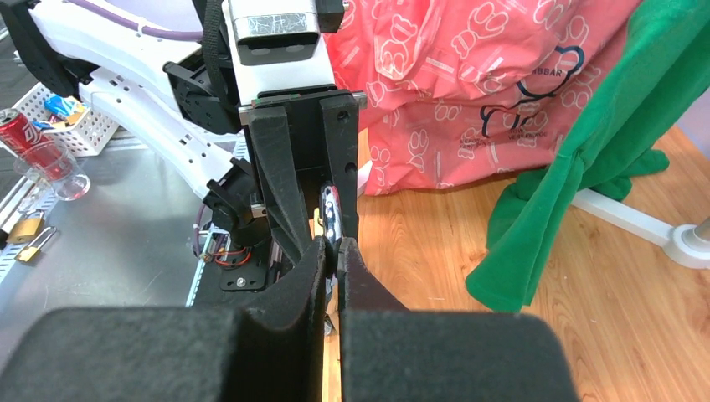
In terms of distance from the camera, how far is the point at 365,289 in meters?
0.090

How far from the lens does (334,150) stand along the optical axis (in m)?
0.215

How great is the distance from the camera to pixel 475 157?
0.589 m

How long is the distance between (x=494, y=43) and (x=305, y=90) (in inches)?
11.24

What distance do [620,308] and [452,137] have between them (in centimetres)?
32.3

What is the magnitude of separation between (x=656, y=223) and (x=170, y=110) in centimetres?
69.7

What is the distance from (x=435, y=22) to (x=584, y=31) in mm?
201

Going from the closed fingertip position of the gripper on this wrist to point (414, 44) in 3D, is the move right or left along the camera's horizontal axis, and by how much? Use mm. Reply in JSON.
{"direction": "right", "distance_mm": 73}

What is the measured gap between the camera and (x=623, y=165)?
17.25 inches

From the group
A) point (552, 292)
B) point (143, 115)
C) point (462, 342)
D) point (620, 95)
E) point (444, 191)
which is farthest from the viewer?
point (444, 191)

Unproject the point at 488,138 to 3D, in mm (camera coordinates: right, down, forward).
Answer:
(217, -96, 571)

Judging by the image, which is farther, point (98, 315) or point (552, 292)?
point (552, 292)

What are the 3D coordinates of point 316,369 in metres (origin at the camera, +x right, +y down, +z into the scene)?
(-0.007, 0.035, 0.073)

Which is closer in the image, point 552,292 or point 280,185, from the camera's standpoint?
point 280,185

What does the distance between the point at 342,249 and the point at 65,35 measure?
0.413 m

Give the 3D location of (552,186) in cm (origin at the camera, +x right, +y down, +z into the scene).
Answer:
(14.5, -0.9, 25.9)

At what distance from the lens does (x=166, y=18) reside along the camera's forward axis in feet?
2.032

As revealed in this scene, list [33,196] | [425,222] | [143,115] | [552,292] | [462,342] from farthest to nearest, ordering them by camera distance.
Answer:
[33,196] → [425,222] → [552,292] → [143,115] → [462,342]

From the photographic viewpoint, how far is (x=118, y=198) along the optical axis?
691 mm

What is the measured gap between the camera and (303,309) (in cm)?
7.6

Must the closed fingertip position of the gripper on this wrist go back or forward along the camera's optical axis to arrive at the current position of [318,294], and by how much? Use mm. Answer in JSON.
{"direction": "back", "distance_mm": 58}

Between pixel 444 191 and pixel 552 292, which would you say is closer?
pixel 552 292

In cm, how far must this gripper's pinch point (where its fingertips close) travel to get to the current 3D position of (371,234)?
43.7

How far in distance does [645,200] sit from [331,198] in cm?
63.4

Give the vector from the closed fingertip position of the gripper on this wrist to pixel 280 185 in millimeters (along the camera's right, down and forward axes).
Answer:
(-36, -27, 61)

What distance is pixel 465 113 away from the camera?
20.82 inches

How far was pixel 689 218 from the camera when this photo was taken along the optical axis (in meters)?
0.543
